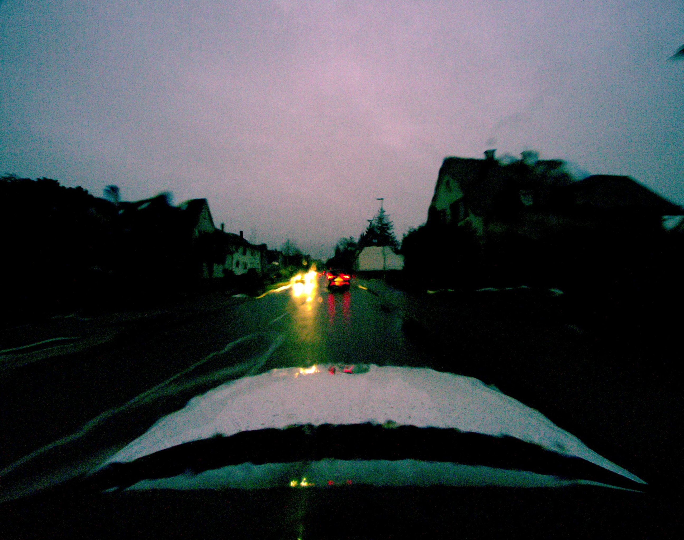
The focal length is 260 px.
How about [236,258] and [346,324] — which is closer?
[346,324]

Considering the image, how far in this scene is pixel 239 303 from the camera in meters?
14.1

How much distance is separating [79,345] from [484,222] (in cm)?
1931

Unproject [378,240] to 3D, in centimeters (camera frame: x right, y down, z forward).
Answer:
(788, -687, 6329)

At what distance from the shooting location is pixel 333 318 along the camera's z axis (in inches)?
322

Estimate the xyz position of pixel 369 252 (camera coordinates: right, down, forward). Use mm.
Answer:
(5444, -3817, 62139)

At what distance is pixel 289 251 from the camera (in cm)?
6936

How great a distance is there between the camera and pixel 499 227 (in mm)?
16798

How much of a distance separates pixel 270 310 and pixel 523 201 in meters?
17.5

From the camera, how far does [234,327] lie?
24.5ft

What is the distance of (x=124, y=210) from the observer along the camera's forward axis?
26.3 m

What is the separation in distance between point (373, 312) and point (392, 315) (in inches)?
32.5

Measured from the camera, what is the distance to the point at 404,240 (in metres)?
16.6

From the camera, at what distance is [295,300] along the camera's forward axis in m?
13.4

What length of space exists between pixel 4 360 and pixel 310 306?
26.5ft

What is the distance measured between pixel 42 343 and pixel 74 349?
907 mm

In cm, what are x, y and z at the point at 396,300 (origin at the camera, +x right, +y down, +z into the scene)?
(240, 155, 1237)

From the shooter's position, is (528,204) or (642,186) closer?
(528,204)

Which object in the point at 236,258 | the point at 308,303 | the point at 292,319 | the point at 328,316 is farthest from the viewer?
the point at 236,258

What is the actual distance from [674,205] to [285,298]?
29.3m

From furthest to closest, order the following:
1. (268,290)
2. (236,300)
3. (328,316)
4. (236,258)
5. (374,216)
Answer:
(236,258), (374,216), (268,290), (236,300), (328,316)

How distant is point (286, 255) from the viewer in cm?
6909

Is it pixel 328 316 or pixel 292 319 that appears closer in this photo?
pixel 292 319
